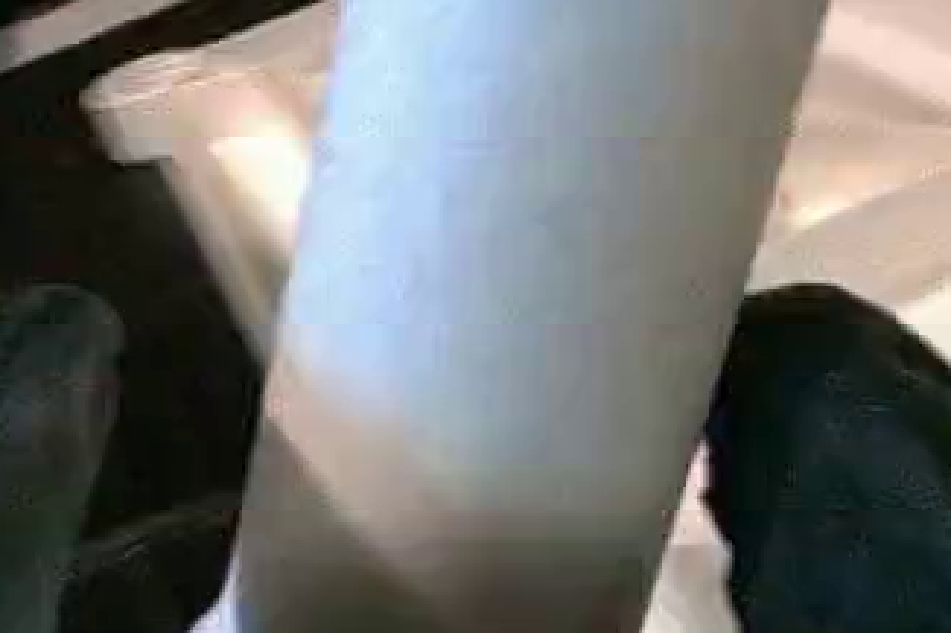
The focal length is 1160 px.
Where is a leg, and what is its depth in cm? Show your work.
Location: (576, 202)
Opposite edges: (312, 175), (746, 280)
Size in pixels = √((746 - 312)² + (280 - 175)²) = 447 px
True size ≈ 3.4 cm
Distance = focal length × true size / size in pixels = 1160 × 3.4 / 447 = 8.8 cm
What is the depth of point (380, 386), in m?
0.087
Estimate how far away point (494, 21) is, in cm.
8.0
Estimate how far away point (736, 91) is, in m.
0.081
